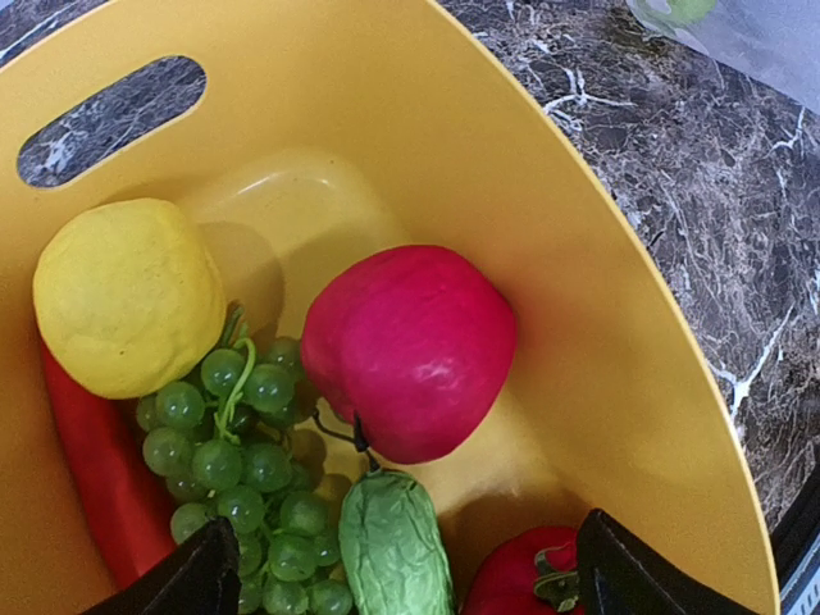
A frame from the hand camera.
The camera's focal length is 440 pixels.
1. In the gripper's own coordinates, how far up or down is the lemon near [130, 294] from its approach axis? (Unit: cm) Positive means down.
-4.1
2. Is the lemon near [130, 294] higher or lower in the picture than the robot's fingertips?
higher
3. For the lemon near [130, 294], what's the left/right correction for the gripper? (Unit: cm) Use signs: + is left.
8.9
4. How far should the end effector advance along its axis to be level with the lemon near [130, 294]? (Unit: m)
0.052
